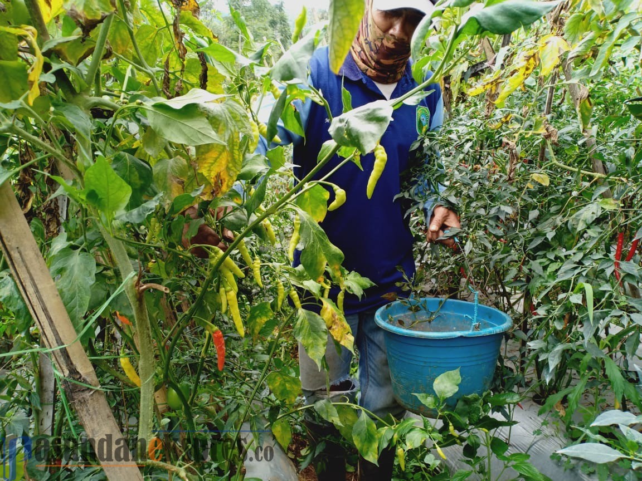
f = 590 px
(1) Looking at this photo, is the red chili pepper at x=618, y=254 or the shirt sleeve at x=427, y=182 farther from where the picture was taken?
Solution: The shirt sleeve.
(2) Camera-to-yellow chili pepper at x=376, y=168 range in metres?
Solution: Approx. 1.0 m.
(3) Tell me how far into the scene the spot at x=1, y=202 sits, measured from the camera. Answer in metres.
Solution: Approx. 0.8 m.
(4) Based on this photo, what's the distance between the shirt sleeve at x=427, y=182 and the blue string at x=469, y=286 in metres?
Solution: Approx. 0.3 m.
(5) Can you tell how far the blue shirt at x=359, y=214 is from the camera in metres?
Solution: Approx. 1.6 m.
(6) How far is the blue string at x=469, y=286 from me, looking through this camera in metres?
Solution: Approx. 1.5 m.
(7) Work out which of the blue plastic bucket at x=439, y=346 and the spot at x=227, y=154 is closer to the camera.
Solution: The spot at x=227, y=154.
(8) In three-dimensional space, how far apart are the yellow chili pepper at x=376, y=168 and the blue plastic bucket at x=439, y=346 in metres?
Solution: Approx. 0.5 m.
